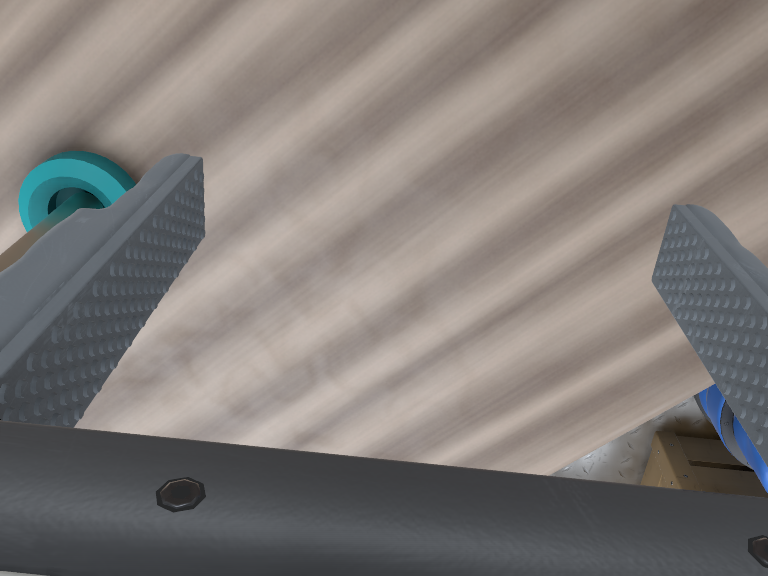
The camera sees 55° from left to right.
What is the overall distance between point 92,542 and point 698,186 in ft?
1.36

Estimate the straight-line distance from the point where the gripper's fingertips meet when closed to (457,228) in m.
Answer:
0.23

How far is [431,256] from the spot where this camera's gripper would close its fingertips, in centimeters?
24.0

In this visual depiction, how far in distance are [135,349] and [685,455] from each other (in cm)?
83.9

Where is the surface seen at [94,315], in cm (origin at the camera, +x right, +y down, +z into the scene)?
(-5.4, 0.5, 13.7)

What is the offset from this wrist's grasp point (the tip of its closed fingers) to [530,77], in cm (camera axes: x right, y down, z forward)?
(6.5, -9.4, 18.7)

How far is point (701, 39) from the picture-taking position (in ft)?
1.25

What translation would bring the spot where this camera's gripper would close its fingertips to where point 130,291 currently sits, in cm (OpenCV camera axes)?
(-6.7, 2.0, -5.3)

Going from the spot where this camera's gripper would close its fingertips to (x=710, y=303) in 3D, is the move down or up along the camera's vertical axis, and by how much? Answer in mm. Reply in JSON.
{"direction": "down", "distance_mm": 23}

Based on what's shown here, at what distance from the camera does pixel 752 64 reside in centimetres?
38.5

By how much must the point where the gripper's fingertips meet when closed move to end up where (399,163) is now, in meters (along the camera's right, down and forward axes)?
(-0.005, -0.052, 0.213)

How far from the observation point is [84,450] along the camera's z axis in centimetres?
7.7

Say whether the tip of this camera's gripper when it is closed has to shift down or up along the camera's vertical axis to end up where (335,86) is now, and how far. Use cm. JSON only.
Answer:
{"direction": "up", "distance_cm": 9.1}

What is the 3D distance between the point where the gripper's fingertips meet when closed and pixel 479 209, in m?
0.23

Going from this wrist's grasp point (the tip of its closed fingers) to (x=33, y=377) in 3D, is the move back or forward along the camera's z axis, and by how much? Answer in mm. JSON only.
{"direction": "back", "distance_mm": 92}

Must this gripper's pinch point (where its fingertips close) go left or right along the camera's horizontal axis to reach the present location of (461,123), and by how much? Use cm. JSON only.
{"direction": "right", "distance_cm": 2.9}

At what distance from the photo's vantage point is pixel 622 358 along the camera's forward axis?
1.552 feet

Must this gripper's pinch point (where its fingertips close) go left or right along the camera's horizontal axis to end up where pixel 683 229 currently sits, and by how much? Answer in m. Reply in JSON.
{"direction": "right", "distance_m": 0.064}

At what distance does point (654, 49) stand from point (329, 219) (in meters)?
0.20

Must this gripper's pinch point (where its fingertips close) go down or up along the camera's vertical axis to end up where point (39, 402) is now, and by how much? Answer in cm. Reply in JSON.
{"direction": "down", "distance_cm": 3.7}
